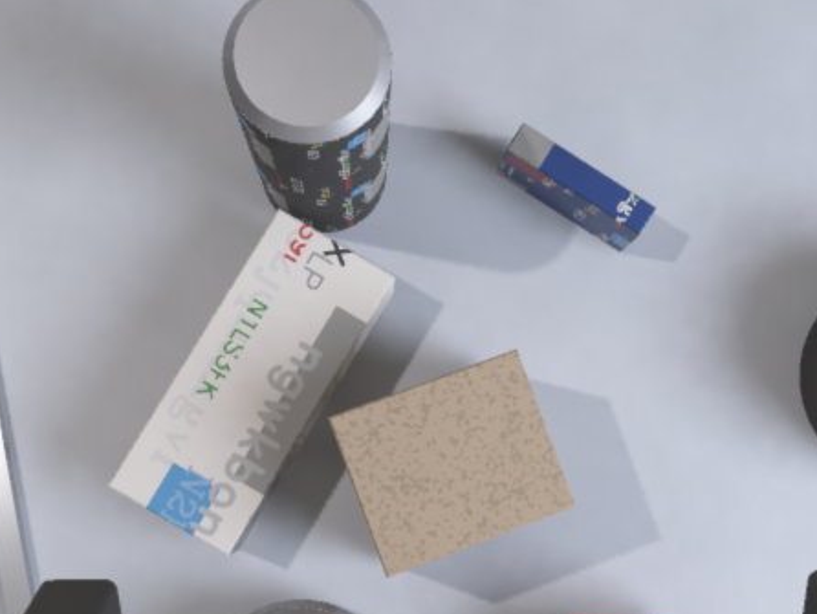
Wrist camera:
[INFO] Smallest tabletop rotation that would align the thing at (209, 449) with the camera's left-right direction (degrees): 59
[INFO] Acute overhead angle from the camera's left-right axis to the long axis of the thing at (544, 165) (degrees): 32
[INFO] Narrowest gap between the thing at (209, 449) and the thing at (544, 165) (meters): 0.069
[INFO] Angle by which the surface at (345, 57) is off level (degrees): 0
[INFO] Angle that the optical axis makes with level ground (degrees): 81
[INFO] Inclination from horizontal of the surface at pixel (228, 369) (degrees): 0
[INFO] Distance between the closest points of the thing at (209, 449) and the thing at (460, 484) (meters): 0.008
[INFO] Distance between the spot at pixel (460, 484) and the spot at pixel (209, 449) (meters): 0.102
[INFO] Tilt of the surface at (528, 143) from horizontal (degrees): 0
